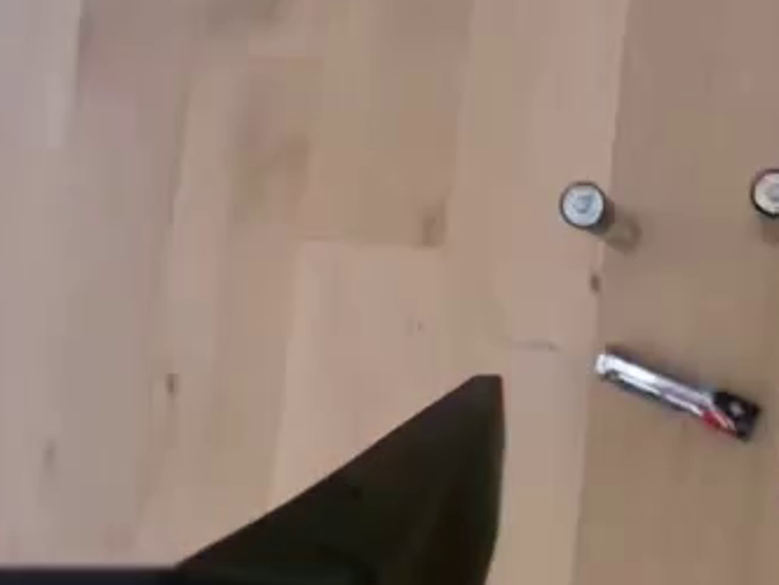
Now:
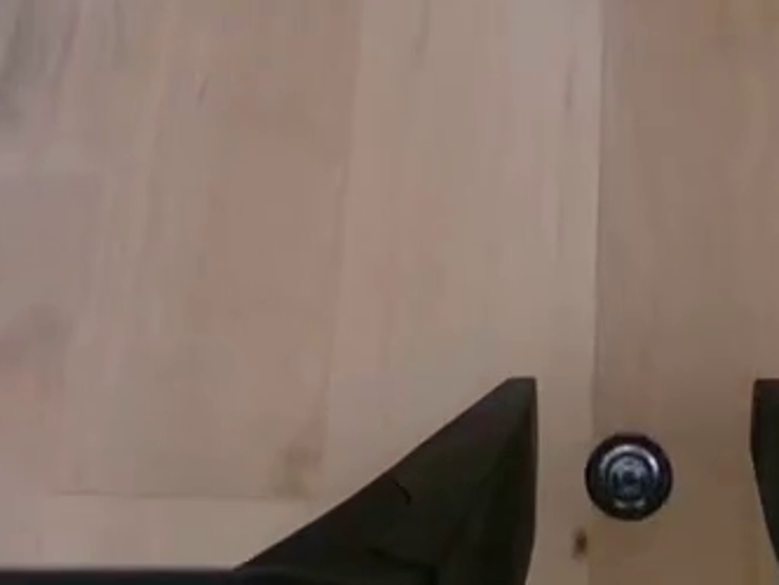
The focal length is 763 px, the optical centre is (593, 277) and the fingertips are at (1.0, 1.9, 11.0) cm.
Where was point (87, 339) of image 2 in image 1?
[317, 151]
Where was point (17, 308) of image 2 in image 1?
[280, 134]
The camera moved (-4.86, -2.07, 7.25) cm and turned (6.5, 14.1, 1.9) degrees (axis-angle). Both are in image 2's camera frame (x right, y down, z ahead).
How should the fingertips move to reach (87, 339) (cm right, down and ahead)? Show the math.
Match in image 1: (317, 151)
Lens distortion: small
Without the rotation = (317, 151) rotated by (-6.5, -14.1, -1.9) degrees = (81, 242)
Shift in y = 242 − 339 = -97 px
Pixels from centre = 242 − 277 = -35 px
Depth = (focal length × move down − pixels from centre × move ahead) / shift = (763 × (-2.07) − (-35) × 7.25) / (-97) = (-1579.41 − (-253.75)) / (-97) = -1325.66 / (-97) = 13.7 cm
Right of the camera = (x − centre x) × depth / focal length = (87 − 593) × 13.7 / 763 = -9.1 cm
Down from the camera = (y − centre y) × depth / focal length = (339 − 277) × 13.7 / 763 = 1.1 cm
Offset = (right, down, depth) − fingertips = (-9.1, 1.1, 13.7) − (1.0, 1.9, 11.0) = (-10.1, -0.8, 2.7) cm
Would the fingertips close on that exact spot? no
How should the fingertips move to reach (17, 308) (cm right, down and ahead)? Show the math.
Match in image 1: (280, 134)
Lens distortion: small
Without the rotation = (280, 134) rotated by (-6.5, -14.1, -1.9) degrees = (34, 223)
Shift in y = 223 − 308 = -85 px
Pixels from centre = 223 − 277 = -54 px
Depth = (focal length × move down − pixels from centre × move ahead) / shift = (763 × (-2.07) − (-54) × 7.25) / (-85) = (-1579.41 − (-391.5)) / (-85) = -1187.91 / (-85) = 14.0 cm
Right of the camera = (x − centre x) × depth / focal length = (17 − 593) × 14.0 / 763 = -10.6 cm
Down from the camera = (y − centre y) × depth / focal length = (308 − 277) × 14.0 / 763 = 0.6 cm
Offset = (right, down, depth) − fingertips = (-10.6, 0.6, 14.0) − (1.0, 1.9, 11.0) = (-11.6, -1.3, 3.0) cm
Would the fingertips close on that exact spot? no
